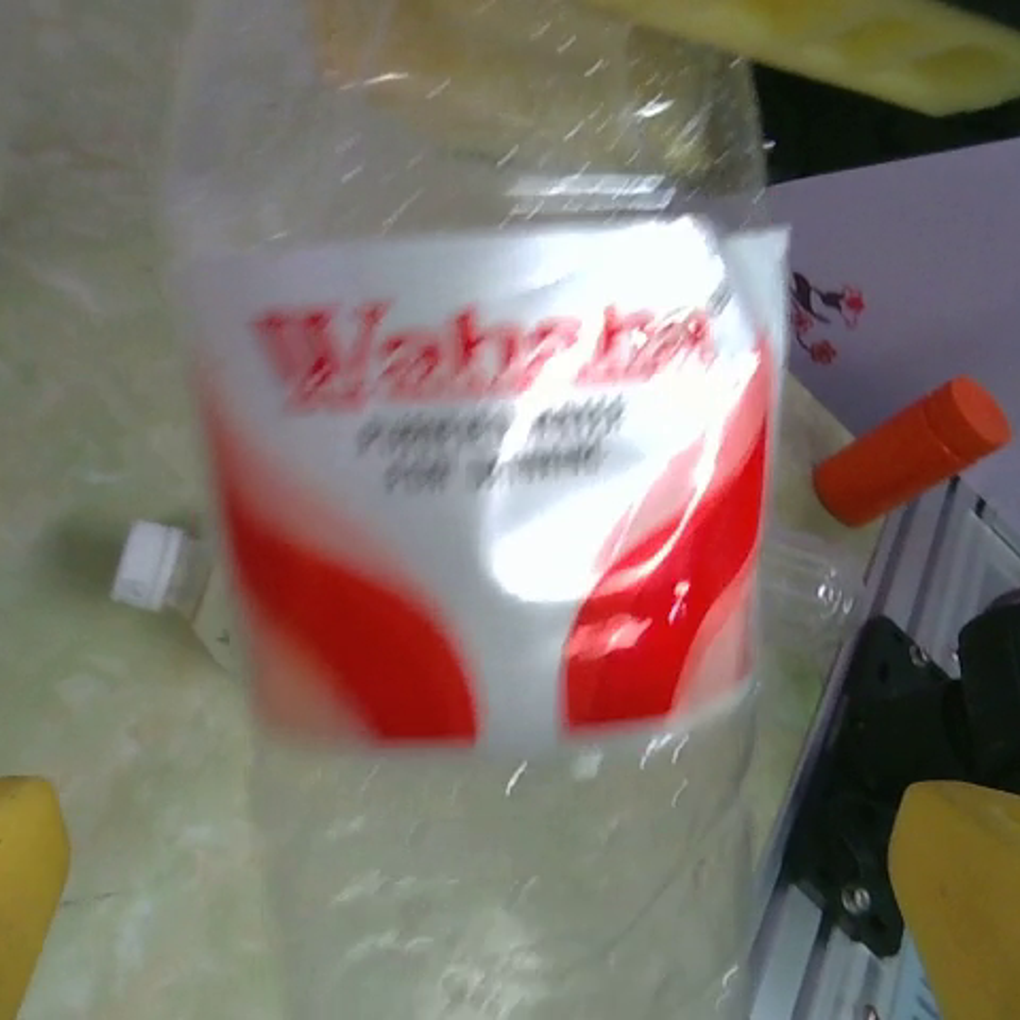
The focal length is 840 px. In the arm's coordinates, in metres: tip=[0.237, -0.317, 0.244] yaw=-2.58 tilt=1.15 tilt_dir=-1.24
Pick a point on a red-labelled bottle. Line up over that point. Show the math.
Red-labelled bottle: at (479, 532)
Going straight down, the gripper lands at: (477, 770)
Error right in the picture: about -0.016 m
Error up in the picture: about 0.011 m
Picture right, in the arm's axes = (cos(yaw), sin(yaw)) = (cos(-2.58), sin(-2.58)) = (-0.846, -0.533)
Picture up, in the arm's axes = (-sin(yaw), cos(yaw)) = (0.533, -0.846)
Move = error right * picture right + error up * picture up = -0.016 * (-0.846, -0.533) + 0.011 * (0.533, -0.846) = (0.019, -0.001) m
Target = tip + move = (0.237, -0.317) + (0.019, -0.001) = (0.256, -0.318) m
Length of the move = sqrt(0.019^2 + (-0.001)^2) = 0.019 m
Lined up already (within 0.02 m)? 0.019 < 0.02, so yes
